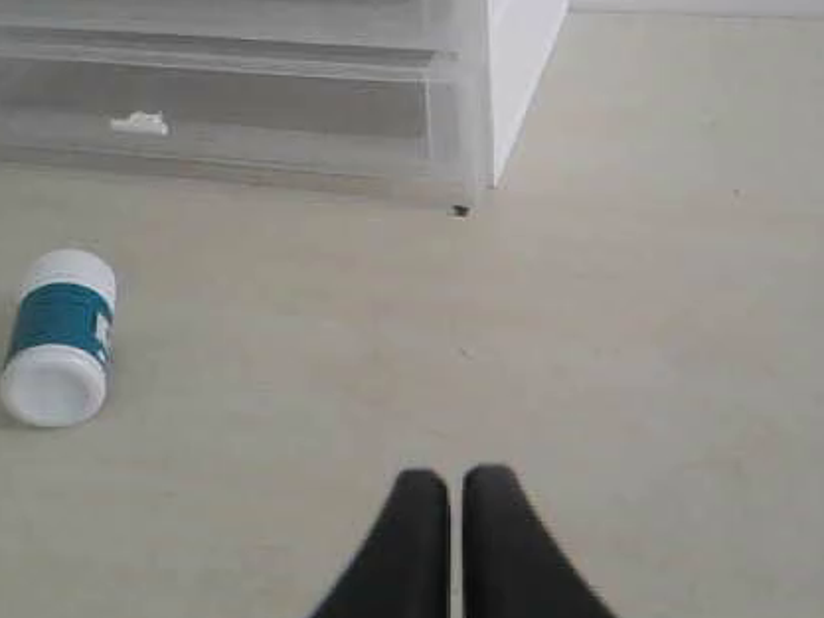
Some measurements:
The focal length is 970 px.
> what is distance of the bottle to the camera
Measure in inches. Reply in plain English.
Depth: 14.2 in.
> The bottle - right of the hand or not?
no
